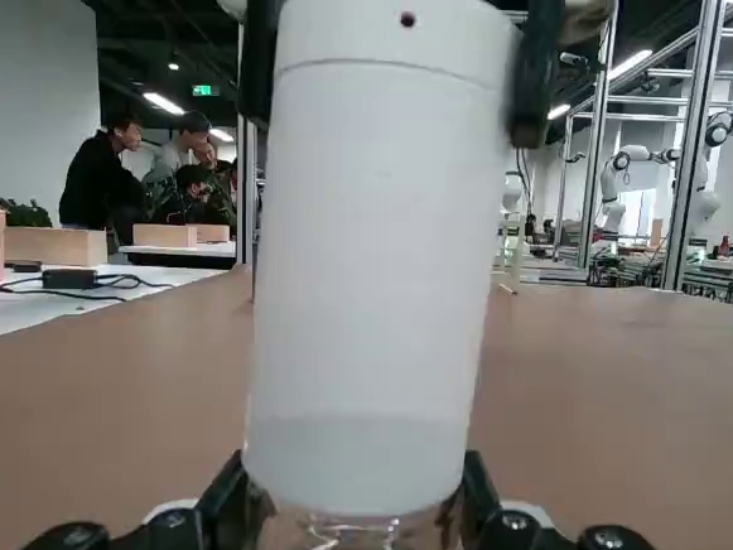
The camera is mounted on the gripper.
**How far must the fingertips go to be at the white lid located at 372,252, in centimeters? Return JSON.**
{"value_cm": 8.1}

